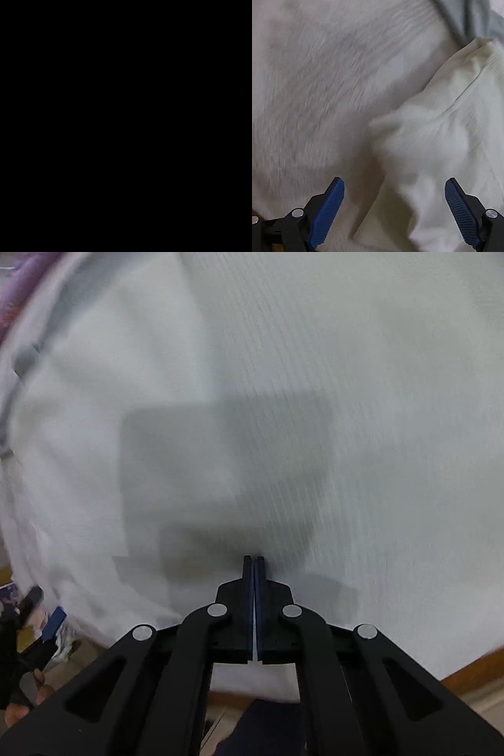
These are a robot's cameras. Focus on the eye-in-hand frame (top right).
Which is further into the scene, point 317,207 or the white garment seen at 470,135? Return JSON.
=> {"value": "white garment seen at 470,135"}
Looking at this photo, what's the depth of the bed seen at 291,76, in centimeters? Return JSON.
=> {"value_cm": 13.0}
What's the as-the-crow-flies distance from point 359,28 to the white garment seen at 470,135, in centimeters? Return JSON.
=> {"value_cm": 16.1}
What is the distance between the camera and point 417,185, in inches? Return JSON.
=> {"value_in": 5.3}
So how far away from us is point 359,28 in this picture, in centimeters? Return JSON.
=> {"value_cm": 14.9}
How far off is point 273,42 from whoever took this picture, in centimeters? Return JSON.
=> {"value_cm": 12.2}
